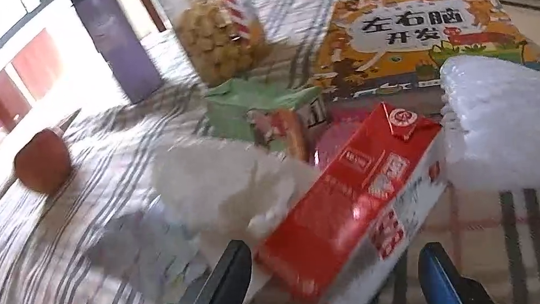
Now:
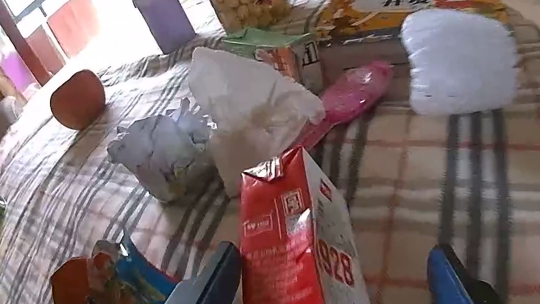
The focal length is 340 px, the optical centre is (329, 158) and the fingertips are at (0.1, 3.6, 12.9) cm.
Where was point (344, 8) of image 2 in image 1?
[342, 48]
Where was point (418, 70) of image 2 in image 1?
[474, 137]
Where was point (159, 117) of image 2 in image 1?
[140, 209]
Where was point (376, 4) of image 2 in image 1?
[378, 41]
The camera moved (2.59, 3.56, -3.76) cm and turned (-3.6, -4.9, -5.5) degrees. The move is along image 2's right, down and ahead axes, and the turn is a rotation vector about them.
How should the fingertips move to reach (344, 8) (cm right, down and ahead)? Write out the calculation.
In image 1: (342, 48)
Lens distortion: small
Without the rotation = (342, 48) rotated by (3.6, 4.9, 5.5) degrees = (384, 26)
Disparity in x = 384 − 344 = 40 px
Pixels from centre = 384 − 329 = 55 px
Depth = (focal length × move right − pixels from centre × move ahead) / disparity = (340 × 2.59 − 55 × (-3.76)) / 40 = (880.6 − (-206.8)) / 40 = 1087.4 / 40 = 27.2 cm
Right of the camera ≈ 1.3 cm
Down from the camera ≈ -12.9 cm
Offset = (right, down, depth) − fingertips = (1.3, -12.9, 27.2) − (0.1, 3.6, 12.9) = (1.2, -16.5, 14.3) cm
Is that point where the fingertips would close? no
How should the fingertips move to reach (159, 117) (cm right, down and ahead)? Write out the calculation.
In image 1: (140, 209)
Lens distortion: too large to triangulate
Depth by eye ≈ 18.3 cm
Right of the camera ≈ -10.2 cm
Down from the camera ≈ -2.5 cm
Offset = (right, down, depth) − fingertips = (-10.2, -2.5, 18.3) − (0.1, 3.6, 12.9) = (-10.3, -6.1, 5.4) cm
Is that point where the fingertips would close? no
